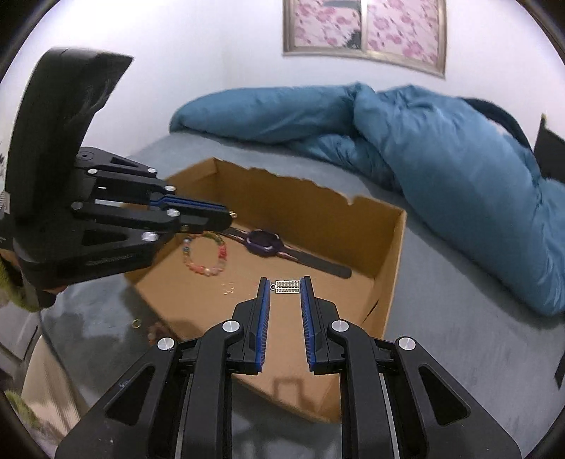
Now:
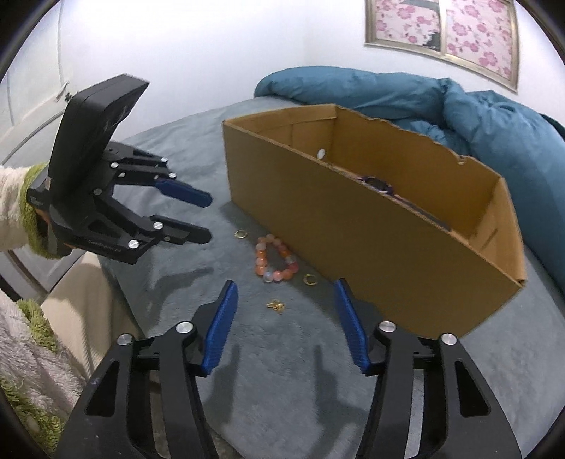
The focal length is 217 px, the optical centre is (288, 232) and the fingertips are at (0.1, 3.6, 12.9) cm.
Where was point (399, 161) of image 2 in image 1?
[284, 209]
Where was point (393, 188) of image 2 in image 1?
[281, 239]
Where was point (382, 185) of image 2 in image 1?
[270, 238]
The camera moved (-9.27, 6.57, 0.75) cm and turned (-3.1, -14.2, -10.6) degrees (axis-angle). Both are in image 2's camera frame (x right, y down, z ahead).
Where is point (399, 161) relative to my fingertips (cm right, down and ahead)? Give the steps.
Same point in image 1: (284, 209)
Lens distortion: too large to triangulate
Depth by eye: about 28.4 cm
Right of the camera: about 16.8 cm
Down from the camera: about -10.7 cm
From the fingertips = (right, down, depth) - fingertips = (16.8, -10.7, 28.4) - (0.1, 3.6, 12.9) = (16.7, -14.3, 15.5) cm
Between the fingers? no
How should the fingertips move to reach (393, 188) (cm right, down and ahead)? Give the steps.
Same point in image 1: (281, 239)
Lens distortion: too large to triangulate
Depth by eye: about 31.2 cm
Right of the camera: about 16.6 cm
Down from the camera: about -6.9 cm
From the fingertips = (right, down, depth) - fingertips = (16.6, -6.9, 31.2) - (0.1, 3.6, 12.9) = (16.5, -10.5, 18.3) cm
Between the fingers? no
